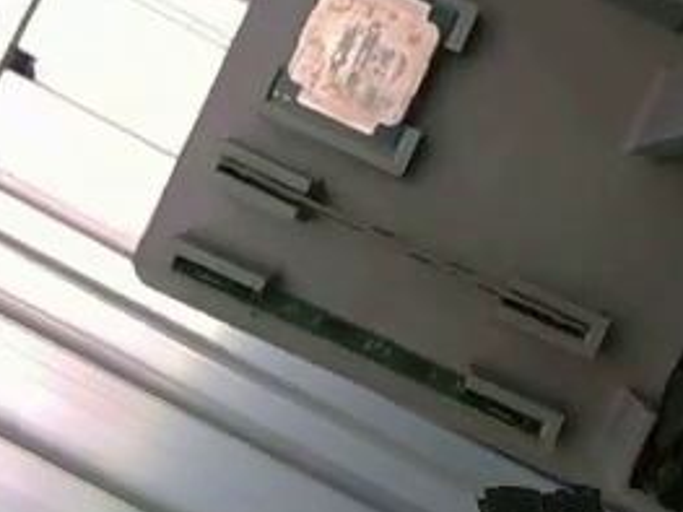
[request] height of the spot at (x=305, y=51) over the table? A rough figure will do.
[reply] Roughly 0.02 meters
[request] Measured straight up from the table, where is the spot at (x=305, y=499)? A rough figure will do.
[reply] Roughly 0.00 meters
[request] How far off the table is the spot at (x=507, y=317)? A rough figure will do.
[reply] Roughly 0.03 meters
